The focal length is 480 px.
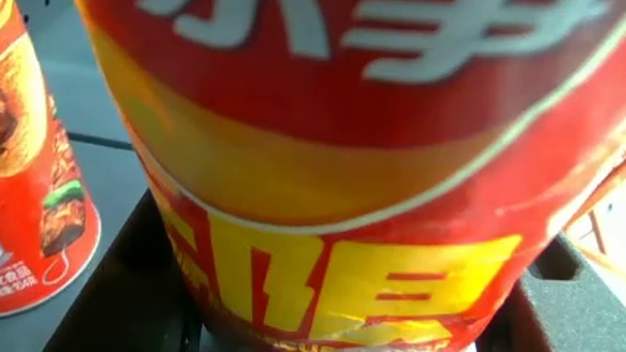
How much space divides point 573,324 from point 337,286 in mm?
39

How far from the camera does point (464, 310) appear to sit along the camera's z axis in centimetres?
7.1

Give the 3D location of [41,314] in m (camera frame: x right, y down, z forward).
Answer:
(-0.105, 0.054, 0.183)

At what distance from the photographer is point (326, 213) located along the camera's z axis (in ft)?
0.173

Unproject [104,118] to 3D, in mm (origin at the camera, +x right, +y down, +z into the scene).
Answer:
(-120, -34, 270)

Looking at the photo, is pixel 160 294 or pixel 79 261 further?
pixel 79 261

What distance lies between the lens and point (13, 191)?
0.150 m

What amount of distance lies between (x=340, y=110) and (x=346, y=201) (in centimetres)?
1.2

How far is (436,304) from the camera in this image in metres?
0.068

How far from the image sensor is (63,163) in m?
0.171

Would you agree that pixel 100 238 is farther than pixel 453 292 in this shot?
Yes

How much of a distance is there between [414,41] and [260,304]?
0.153ft

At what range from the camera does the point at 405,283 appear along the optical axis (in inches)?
2.48

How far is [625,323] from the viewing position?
76 mm

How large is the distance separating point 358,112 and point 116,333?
0.054 metres

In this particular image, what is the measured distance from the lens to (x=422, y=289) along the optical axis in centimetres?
6.5

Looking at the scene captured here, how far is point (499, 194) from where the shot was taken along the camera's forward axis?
5.0 cm

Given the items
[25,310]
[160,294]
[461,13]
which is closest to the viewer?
[461,13]

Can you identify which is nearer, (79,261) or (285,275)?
(285,275)

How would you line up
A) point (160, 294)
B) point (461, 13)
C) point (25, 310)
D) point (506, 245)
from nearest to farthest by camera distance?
point (461, 13), point (506, 245), point (160, 294), point (25, 310)

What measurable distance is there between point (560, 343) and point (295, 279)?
0.041 metres

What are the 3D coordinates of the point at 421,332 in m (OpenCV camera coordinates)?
(0.016, 0.024, 0.074)

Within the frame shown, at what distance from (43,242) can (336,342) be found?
0.138m
